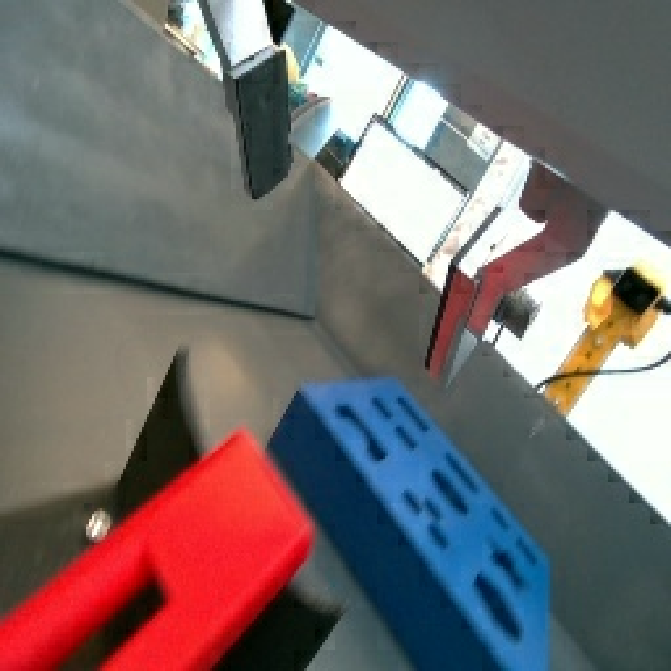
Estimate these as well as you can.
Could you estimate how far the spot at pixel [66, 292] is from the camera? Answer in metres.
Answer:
Maybe 0.307 m.
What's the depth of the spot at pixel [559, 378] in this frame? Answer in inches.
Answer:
Roughly 21.9 in from the viewpoint.
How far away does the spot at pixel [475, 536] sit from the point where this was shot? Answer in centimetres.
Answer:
Depth: 35.7 cm.
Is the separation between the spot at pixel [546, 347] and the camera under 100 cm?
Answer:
no
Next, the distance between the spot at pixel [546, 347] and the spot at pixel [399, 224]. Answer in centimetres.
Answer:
Estimated: 110.4 cm.
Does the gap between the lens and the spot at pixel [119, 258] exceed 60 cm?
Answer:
no
